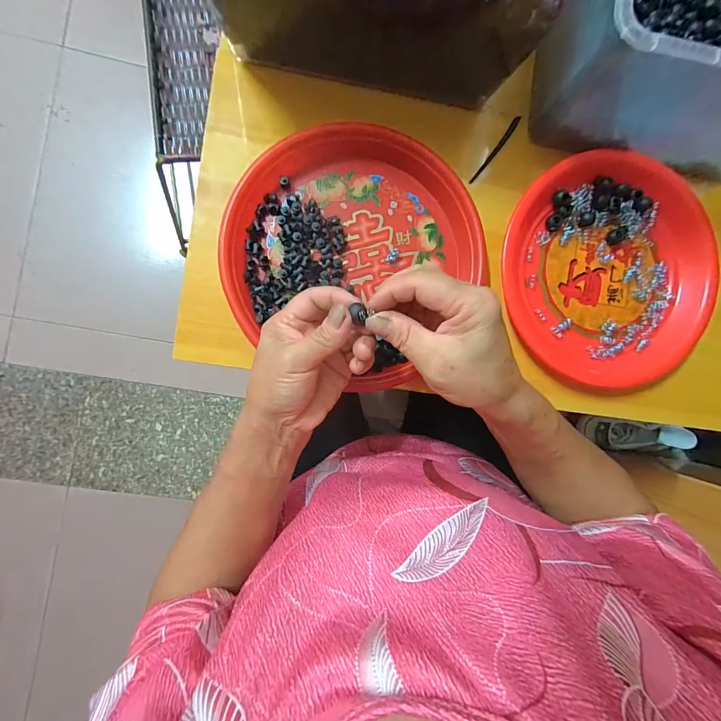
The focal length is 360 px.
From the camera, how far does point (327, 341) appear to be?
242mm

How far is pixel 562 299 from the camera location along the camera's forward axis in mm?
371

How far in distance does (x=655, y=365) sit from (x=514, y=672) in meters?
0.35

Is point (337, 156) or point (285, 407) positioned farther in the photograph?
point (337, 156)

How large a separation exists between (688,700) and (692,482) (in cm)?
61.0

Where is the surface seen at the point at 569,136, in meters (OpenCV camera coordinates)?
(0.205, -0.220, 0.351)

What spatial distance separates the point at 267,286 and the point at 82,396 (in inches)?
28.93

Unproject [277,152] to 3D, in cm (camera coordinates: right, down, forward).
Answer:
(-7.4, -18.4, 31.5)

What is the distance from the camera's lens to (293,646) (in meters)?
0.19

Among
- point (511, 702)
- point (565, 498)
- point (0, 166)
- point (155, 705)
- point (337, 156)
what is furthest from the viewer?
point (0, 166)

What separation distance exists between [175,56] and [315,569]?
0.69 metres

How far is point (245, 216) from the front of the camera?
0.33 meters

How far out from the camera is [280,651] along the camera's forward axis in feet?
0.60

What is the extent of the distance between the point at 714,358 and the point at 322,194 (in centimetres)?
47.8

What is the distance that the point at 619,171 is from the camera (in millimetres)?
359

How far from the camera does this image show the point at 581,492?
0.900 feet

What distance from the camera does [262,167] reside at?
1.038ft

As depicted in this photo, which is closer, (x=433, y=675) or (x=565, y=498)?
(x=433, y=675)

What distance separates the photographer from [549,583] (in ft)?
0.62

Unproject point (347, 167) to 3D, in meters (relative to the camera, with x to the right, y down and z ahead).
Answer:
(-0.013, -0.190, 0.351)

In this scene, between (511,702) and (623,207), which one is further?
(623,207)

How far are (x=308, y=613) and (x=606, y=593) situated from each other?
0.524 feet

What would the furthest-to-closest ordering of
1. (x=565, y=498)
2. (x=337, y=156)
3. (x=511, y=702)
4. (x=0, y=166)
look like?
(x=0, y=166) → (x=337, y=156) → (x=565, y=498) → (x=511, y=702)
